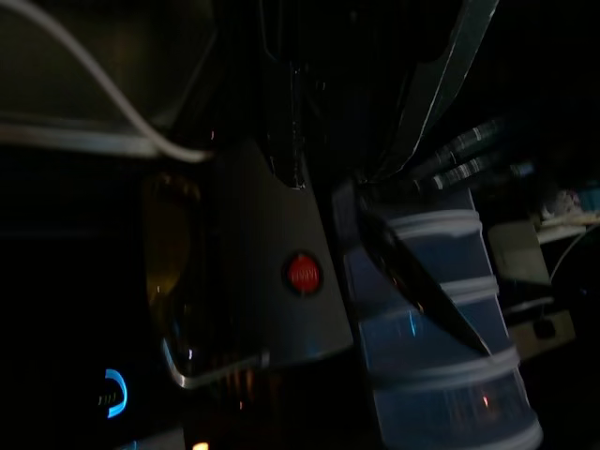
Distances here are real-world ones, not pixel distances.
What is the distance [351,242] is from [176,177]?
0.269 m

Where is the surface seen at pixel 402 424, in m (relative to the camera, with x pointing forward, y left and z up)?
(0.523, -0.144, -0.274)

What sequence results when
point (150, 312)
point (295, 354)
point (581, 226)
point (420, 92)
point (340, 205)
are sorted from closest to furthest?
point (420, 92) < point (295, 354) < point (150, 312) < point (340, 205) < point (581, 226)

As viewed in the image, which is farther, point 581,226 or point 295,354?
point 581,226

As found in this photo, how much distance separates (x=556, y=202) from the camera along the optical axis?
0.838 metres

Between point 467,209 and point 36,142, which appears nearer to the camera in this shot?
point 36,142

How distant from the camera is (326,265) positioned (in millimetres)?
413

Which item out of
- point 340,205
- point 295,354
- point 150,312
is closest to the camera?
point 295,354

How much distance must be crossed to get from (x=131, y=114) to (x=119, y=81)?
1.50 inches

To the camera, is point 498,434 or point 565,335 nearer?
point 498,434

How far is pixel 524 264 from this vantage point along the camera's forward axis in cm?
75.0

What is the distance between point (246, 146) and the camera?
16.52 inches

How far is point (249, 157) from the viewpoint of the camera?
0.416 metres

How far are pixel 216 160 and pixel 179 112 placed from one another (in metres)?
0.067

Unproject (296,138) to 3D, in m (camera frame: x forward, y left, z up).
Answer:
(0.084, 0.001, 0.021)

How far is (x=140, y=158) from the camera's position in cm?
45.7

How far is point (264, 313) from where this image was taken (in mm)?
382

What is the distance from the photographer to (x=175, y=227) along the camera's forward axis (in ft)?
1.618

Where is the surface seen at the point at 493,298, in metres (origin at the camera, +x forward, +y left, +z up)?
(0.536, -0.279, -0.097)

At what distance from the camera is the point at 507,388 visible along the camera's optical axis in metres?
0.525

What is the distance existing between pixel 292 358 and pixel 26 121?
1.189 ft

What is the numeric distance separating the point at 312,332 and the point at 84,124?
1.088 ft

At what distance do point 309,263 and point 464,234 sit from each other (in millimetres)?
275
